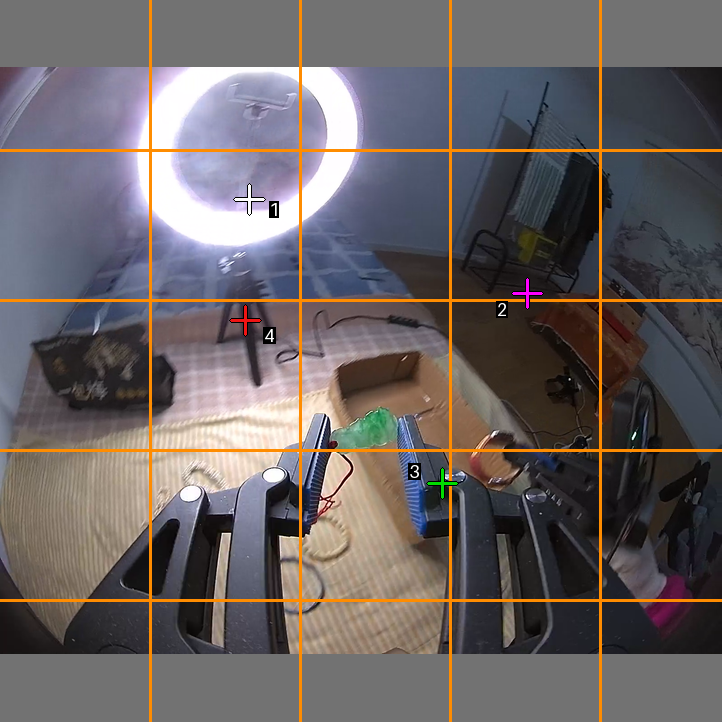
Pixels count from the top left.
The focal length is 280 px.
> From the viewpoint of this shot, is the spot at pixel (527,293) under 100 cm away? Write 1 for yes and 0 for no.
0
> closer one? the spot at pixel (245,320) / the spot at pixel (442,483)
spot at pixel (442,483)
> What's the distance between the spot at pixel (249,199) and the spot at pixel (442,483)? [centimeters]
34.3
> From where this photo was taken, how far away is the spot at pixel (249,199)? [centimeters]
28.0
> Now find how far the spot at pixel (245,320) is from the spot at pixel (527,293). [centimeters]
228.9
